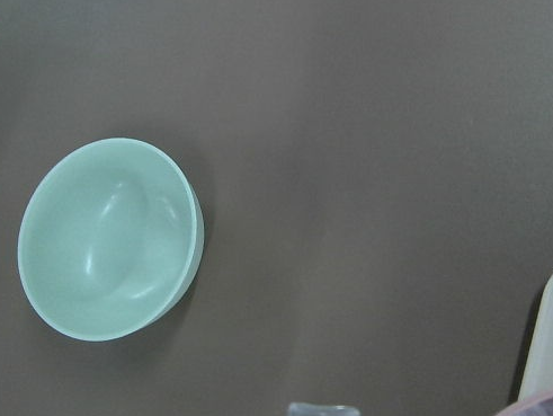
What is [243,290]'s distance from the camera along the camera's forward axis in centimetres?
36.9

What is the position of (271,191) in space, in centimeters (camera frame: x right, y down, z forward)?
(-0.3, -1.2, 38.0)

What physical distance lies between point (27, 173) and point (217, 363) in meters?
0.236

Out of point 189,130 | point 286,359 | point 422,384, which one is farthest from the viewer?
point 189,130

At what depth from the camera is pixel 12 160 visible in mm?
453

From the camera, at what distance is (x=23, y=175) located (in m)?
0.447

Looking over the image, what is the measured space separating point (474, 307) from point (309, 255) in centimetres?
11.0

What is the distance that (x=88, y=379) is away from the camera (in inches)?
15.23

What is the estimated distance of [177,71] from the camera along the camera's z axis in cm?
42.6

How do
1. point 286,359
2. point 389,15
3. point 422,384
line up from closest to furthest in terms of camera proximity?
point 422,384, point 286,359, point 389,15

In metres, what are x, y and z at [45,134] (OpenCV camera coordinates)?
(-0.201, -0.064, 0.450)

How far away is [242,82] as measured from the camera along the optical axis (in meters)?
0.406

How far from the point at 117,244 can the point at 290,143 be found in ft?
0.497

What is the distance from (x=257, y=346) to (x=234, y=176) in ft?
0.404

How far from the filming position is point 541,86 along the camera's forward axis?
13.47 inches

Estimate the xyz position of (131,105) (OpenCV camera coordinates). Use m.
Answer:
(-0.122, -0.086, 0.431)

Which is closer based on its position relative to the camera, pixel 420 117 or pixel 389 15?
pixel 420 117

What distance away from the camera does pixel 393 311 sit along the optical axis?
338 mm

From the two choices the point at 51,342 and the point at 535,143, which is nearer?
the point at 535,143

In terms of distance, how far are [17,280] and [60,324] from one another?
0.105 meters

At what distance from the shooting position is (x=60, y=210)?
15.05 inches

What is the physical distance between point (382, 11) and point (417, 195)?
14.4 centimetres

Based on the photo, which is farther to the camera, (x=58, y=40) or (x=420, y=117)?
(x=58, y=40)
